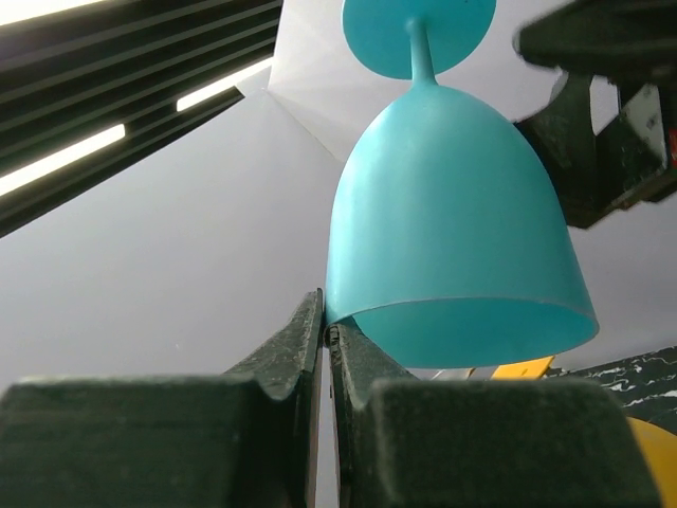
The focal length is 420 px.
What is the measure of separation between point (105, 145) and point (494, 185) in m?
2.719

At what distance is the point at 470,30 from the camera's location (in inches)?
7.84

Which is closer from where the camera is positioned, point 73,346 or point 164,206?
point 73,346

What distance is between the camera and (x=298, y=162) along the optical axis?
3.174 ft

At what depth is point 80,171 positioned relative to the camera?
240.8 centimetres

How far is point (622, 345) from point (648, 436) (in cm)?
64.6

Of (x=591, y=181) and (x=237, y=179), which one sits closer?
(x=591, y=181)

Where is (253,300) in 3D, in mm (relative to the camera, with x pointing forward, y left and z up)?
(819, 152, -85)

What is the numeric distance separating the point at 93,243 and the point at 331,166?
533 mm

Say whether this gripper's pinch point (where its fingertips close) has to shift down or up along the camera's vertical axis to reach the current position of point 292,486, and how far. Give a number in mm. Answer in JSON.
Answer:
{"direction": "down", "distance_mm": 18}

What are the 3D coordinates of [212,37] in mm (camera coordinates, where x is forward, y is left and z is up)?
(2440, 703, 1299)

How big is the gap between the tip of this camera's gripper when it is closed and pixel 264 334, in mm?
677

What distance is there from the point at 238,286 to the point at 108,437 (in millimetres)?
806

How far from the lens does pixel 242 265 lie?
83.7cm

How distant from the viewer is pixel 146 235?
2.602ft

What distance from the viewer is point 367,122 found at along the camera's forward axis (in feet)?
2.828

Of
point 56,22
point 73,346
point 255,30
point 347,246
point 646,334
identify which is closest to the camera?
point 347,246

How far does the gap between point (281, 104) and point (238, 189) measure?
266 mm

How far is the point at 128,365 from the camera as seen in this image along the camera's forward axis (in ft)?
2.307

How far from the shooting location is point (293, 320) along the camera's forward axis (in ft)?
0.400

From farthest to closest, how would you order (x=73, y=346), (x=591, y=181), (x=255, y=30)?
(x=255, y=30) > (x=73, y=346) > (x=591, y=181)

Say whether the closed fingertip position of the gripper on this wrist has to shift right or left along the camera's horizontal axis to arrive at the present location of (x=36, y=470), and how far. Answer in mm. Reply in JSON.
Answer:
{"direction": "left", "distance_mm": 20}

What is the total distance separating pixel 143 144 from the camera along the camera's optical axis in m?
2.635

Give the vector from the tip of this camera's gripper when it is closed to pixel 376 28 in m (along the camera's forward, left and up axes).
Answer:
(0.055, -0.024, 0.132)

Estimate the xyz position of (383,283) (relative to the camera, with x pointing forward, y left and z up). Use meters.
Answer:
(0.104, -0.013, -0.007)

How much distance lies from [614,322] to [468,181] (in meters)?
0.865

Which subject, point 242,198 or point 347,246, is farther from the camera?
point 242,198
